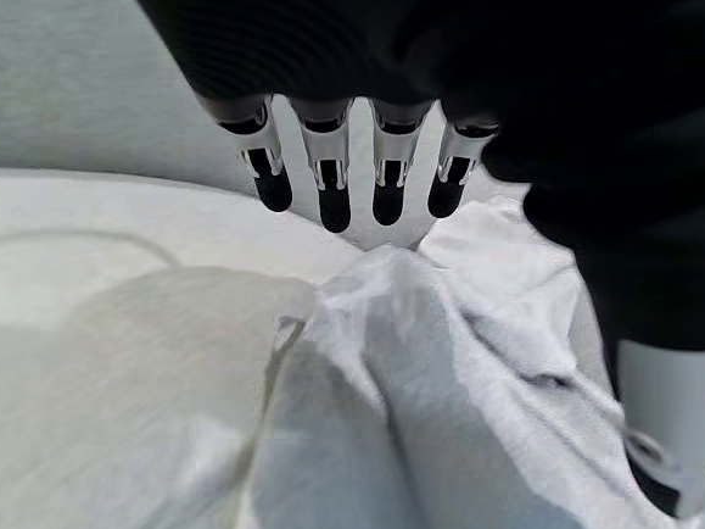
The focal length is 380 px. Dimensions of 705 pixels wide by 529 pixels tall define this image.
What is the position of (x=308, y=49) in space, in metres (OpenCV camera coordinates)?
(-0.008, -0.037, 0.069)

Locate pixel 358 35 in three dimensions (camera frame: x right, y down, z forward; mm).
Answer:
(1, -37, 64)

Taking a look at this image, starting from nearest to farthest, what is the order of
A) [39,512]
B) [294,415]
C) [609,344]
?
1. [609,344]
2. [39,512]
3. [294,415]

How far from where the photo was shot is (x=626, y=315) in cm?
6.0

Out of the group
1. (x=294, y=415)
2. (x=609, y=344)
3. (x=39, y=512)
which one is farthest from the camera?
(x=294, y=415)

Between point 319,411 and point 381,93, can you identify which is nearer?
point 381,93

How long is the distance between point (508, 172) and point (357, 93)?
36 millimetres

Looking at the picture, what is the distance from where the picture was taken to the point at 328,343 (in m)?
0.16

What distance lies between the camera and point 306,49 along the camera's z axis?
0.07 m

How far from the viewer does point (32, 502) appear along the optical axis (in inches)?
3.74

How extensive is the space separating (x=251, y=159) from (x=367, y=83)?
6.9 centimetres

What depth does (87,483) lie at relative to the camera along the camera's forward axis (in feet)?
0.34

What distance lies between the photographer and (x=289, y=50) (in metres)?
0.07

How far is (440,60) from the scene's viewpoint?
5.6cm

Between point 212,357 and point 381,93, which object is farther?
point 212,357

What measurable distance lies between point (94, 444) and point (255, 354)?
0.06 metres

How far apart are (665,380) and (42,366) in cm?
16.6

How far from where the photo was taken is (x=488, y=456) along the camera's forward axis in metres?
0.11

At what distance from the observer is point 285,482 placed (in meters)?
0.11

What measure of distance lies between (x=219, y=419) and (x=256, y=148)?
0.311 feet

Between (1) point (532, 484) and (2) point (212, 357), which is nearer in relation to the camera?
(1) point (532, 484)

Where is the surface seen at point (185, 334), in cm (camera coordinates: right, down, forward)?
(-7.0, 2.9, 16.0)
